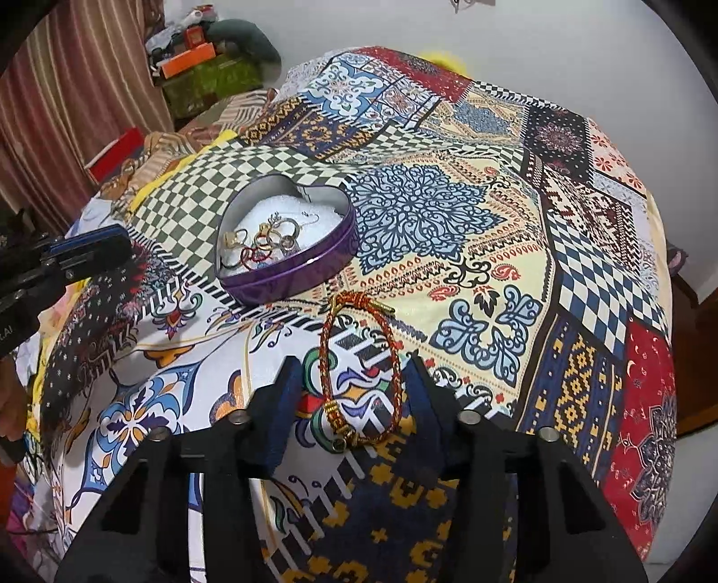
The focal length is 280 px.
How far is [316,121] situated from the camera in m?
0.35

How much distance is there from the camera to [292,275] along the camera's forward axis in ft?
0.55

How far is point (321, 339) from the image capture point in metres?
0.12

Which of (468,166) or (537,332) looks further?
(468,166)

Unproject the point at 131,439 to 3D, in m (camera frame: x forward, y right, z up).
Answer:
(0.096, -0.113, -0.074)

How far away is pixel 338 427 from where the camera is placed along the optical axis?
0.10 m

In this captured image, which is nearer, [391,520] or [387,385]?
[391,520]

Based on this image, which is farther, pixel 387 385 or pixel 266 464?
pixel 387 385

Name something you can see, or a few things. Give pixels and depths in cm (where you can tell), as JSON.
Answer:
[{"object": "purple heart-shaped tin", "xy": [292, 273], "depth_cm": 16.6}, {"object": "red-and-gold braided bracelet", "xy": [359, 372]}]

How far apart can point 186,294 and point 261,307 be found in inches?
2.89

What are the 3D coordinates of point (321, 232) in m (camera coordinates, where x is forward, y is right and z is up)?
(0.173, -0.018, 0.041)

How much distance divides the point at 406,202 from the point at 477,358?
0.13 meters

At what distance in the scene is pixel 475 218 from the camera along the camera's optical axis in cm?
18.3

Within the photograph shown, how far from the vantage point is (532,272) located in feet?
0.44

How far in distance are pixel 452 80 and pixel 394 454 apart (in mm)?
680

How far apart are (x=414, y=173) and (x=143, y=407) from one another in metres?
0.26

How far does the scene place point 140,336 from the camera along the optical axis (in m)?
0.16

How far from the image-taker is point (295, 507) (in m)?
0.09
